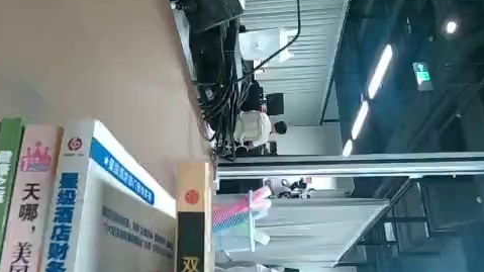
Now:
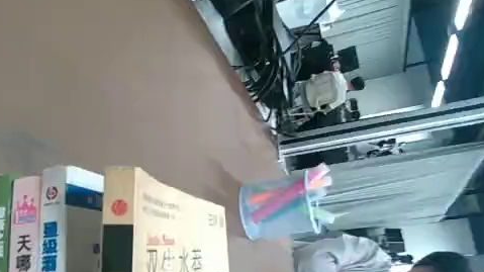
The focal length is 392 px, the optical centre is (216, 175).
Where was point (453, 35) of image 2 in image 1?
[364, 102]
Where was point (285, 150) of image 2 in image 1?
[221, 172]
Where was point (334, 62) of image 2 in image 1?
[262, 104]
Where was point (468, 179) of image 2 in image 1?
[361, 231]
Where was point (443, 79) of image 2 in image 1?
[352, 138]
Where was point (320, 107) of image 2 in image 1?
[244, 143]
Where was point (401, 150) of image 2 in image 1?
[309, 196]
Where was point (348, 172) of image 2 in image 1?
hidden
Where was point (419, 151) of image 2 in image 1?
[324, 199]
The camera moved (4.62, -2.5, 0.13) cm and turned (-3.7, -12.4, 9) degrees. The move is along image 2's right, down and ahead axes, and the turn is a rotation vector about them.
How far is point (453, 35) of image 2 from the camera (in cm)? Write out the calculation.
Match in image 1: (364, 102)
Lens distortion: small
Without the rotation = (364, 102) rotated by (3.7, 12.4, -9) degrees = (457, 33)
Shift in x = 457 - 453 = 4 px, too small to triangulate
Depth by eye ≈ 496.7 cm
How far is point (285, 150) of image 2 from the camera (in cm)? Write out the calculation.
Match in image 1: (221, 172)
Lens distortion: small
Without the rotation = (221, 172) rotated by (3.7, 12.4, -9) degrees = (305, 139)
Shift in x = 305 - 285 = 20 px
Pixels from centre = 305 - 216 = 89 px
Depth = (focal length * move right - pixels from centre * move ahead) / shift = (392 * 4.62 - 89 * 0.13) / 20 = (1811.04 - 11.57) / 20 = 1799.47 / 20 = 90.0 cm
